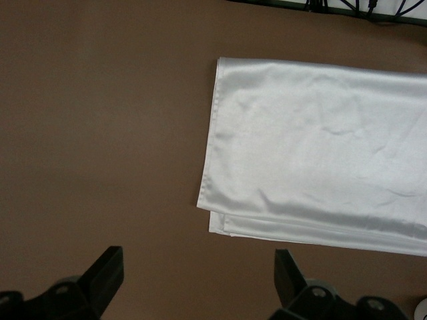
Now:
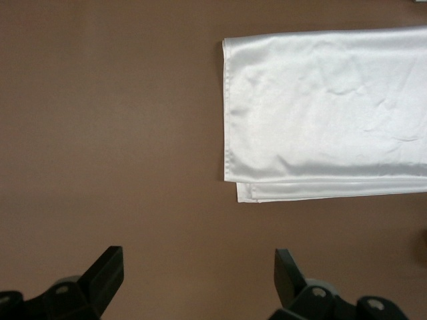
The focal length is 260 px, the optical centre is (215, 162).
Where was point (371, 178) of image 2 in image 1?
[358, 230]
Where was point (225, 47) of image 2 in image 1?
[218, 66]
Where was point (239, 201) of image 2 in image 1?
[210, 230]
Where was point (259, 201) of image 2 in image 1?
[231, 235]
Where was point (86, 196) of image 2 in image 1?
[52, 198]
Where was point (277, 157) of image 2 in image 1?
[258, 190]
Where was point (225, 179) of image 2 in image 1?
[198, 205]
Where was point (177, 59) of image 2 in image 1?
[168, 71]
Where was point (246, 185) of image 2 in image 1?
[220, 215]
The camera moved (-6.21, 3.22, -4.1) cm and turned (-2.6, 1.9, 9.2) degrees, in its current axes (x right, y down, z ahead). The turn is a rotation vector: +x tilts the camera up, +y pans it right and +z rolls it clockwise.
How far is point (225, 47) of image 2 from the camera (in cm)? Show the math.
Match in image 1: (218, 66)
Lens distortion: small
Without the rotation = (218, 66) rotated by (2.6, -1.9, -9.2) degrees = (193, 54)
Parallax in x = 193 − 225 = -32 px
Pixels from centre = 193 − 215 = -22 px
Depth = (focal length × move right − pixels from centre × move ahead) ÷ parallax = (260 × (-6.21) − (-22) × (-4.1)) ÷ (-32) = (-1614.6 − 90.2) ÷ (-32) = -1704.8 ÷ (-32) = 53.3 cm
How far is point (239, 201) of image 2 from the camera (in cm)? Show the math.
Match in image 1: (210, 230)
Lens distortion: small
Without the rotation = (210, 230) rotated by (2.6, -1.9, -9.2) degrees = (211, 218)
Parallax in x = 211 − 239 = -28 px
Pixels from centre = 211 − 215 = -4 px
Depth = (focal length × move right − pixels from centre × move ahead) ÷ parallax = (260 × (-6.21) − (-4) × (-4.1)) ÷ (-28) = (-1614.6 − 16.4) ÷ (-28) = -1631 ÷ (-28) = 58.2 cm
